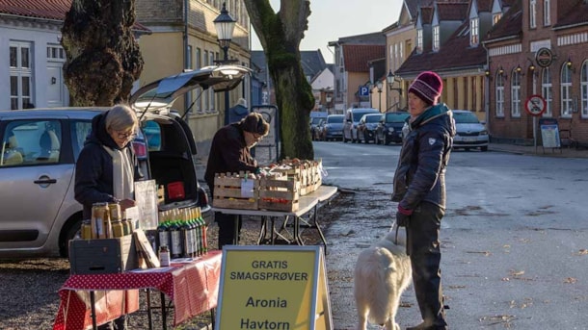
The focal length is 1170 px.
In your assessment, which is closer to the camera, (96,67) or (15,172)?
(15,172)

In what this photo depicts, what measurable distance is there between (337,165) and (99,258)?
27.9 meters

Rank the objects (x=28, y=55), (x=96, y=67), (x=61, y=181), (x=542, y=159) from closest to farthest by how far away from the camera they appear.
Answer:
(x=61, y=181)
(x=96, y=67)
(x=28, y=55)
(x=542, y=159)

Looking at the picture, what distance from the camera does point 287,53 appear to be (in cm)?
2267

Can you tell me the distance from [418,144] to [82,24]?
8.53 m

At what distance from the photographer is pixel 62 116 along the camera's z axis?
39.0 feet

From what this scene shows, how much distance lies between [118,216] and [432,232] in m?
2.39

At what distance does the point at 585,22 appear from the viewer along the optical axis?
43.6 m

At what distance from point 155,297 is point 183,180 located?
194 cm

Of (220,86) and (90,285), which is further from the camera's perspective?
(220,86)

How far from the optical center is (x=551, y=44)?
48.1 metres

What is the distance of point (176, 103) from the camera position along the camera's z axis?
3769 centimetres

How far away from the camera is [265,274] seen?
706cm

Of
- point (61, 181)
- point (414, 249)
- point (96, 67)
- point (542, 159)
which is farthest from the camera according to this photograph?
point (542, 159)

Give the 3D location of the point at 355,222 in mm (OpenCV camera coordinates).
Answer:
(933, 881, 17844)

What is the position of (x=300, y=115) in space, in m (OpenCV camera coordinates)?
(0.12, -0.95, 22.62)

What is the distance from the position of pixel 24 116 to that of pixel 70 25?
4.25 meters

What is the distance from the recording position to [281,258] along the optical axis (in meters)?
7.09

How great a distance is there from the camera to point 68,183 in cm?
1172

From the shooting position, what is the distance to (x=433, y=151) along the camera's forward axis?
833 cm

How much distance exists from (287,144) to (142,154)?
11.2 metres

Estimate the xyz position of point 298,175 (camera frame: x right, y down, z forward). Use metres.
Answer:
(0.04, 0.11, 12.09)
